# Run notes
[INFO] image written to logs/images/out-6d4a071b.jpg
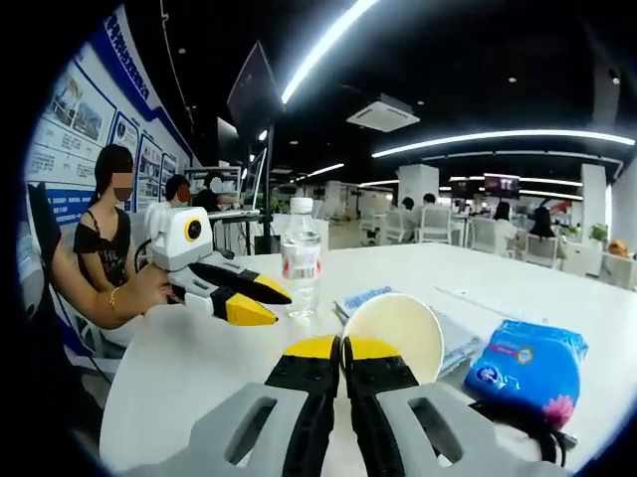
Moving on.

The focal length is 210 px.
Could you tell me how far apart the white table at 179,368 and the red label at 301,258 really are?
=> 21.6 cm.
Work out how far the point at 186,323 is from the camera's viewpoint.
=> 24.4 cm.
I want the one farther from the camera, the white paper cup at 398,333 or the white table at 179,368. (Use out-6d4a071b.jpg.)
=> The white table.
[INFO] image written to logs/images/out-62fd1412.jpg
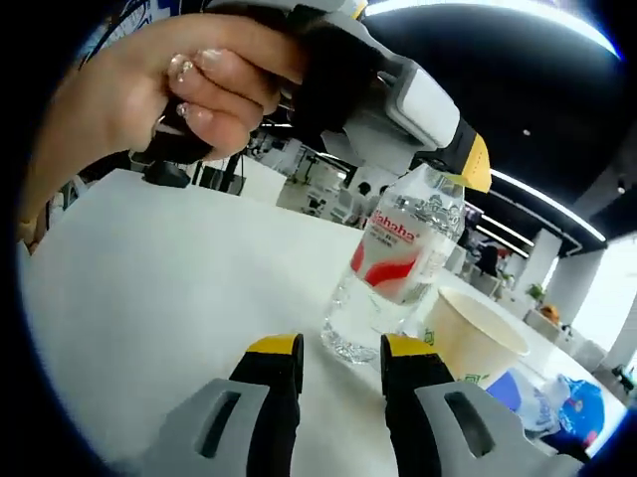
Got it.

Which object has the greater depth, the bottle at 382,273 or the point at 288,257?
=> The point at 288,257.
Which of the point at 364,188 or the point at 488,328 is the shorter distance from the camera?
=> The point at 488,328.
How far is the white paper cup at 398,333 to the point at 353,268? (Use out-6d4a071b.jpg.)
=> 46.4 cm.
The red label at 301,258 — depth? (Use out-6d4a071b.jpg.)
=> 27.9 cm.
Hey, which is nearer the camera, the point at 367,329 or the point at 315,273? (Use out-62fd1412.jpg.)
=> The point at 367,329.
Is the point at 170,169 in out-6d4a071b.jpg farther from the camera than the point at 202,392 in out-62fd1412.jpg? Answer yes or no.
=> Yes.
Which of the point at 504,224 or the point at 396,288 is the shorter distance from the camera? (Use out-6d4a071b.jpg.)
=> The point at 396,288.
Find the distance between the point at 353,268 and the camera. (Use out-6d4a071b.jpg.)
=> 59.2 cm.
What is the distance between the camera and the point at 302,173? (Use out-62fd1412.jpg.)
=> 489.1 cm.
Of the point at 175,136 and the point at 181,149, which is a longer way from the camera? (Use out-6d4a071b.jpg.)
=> The point at 181,149.
